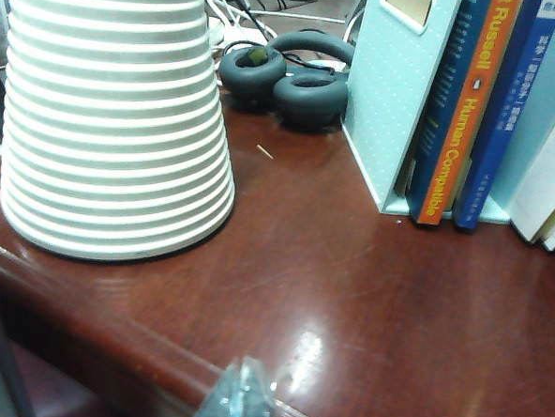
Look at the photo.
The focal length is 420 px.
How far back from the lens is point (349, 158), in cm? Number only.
43.2
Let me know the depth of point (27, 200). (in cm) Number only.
25.8
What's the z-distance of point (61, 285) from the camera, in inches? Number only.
9.7
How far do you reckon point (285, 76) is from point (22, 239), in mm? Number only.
321
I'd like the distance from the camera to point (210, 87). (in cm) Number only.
27.8
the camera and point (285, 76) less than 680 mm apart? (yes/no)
Yes.
